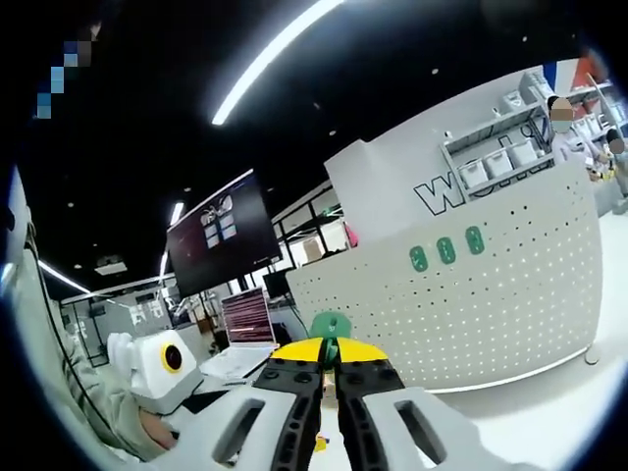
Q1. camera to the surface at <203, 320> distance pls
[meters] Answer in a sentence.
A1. The camera is 3.50 m from the surface at <203, 320>.

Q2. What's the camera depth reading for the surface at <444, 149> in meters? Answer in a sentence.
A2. I'd estimate 1.73 m.

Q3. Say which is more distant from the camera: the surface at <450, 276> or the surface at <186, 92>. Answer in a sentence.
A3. The surface at <186, 92> is the more distant one.

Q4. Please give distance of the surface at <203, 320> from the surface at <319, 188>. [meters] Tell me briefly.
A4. 3.64 m or so.

